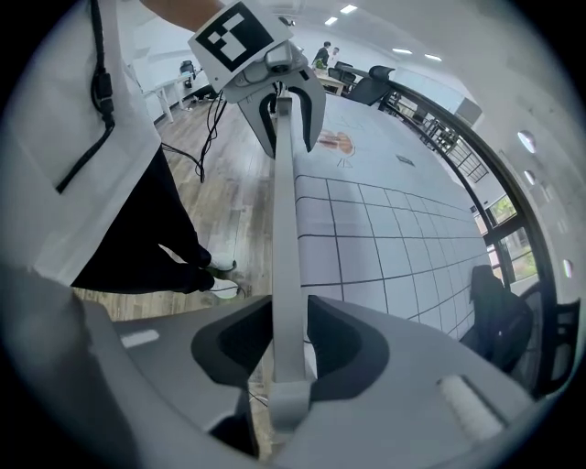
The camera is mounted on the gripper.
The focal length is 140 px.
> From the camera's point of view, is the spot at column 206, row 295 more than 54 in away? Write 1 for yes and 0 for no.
0
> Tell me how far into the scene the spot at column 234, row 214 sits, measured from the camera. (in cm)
106 cm
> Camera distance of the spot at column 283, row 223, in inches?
4 in
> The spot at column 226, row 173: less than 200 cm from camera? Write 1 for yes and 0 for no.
1
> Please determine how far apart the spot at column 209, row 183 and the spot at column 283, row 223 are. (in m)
1.40 m
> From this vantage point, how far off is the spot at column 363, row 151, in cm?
33 cm
